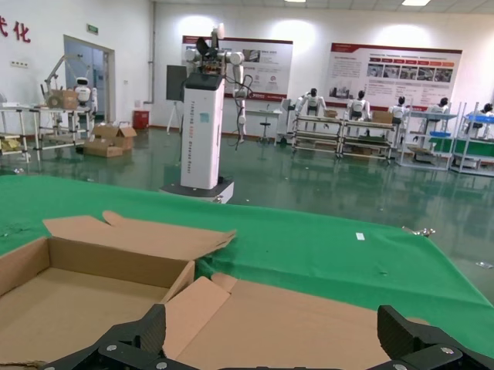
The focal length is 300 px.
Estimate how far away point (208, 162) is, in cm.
257.1
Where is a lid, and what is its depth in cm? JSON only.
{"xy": [167, 240], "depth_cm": 58.9}
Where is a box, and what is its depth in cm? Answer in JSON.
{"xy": [82, 280], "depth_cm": 45.1}
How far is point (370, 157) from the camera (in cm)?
625.1
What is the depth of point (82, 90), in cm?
493.5
